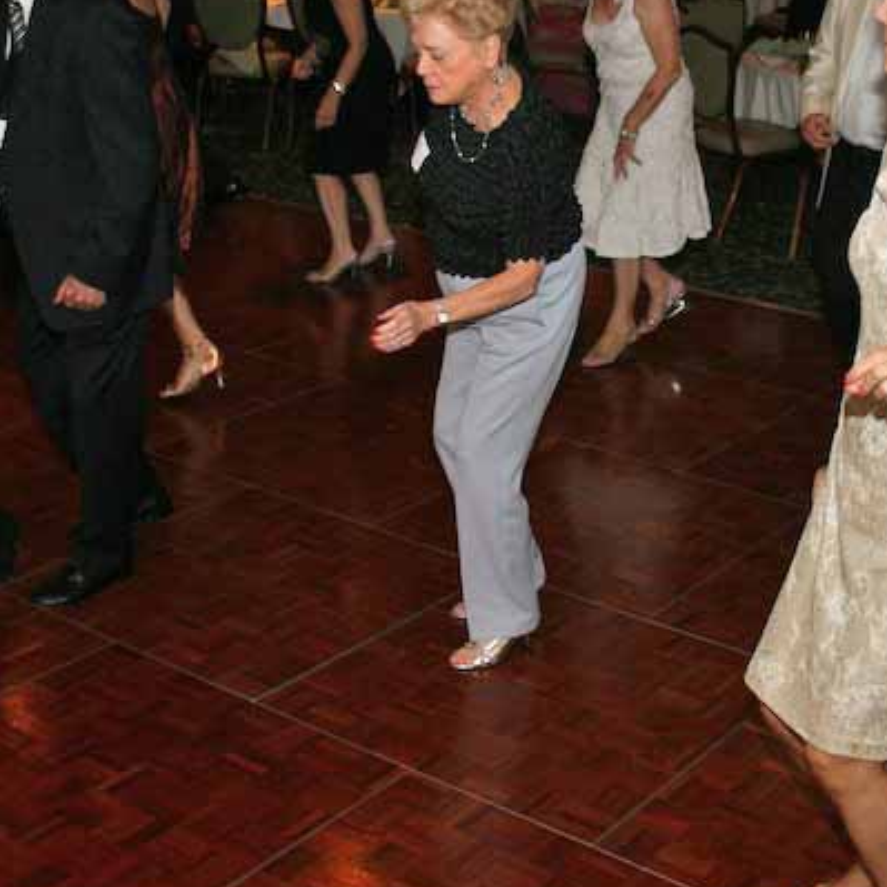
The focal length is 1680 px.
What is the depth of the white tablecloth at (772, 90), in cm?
778.1
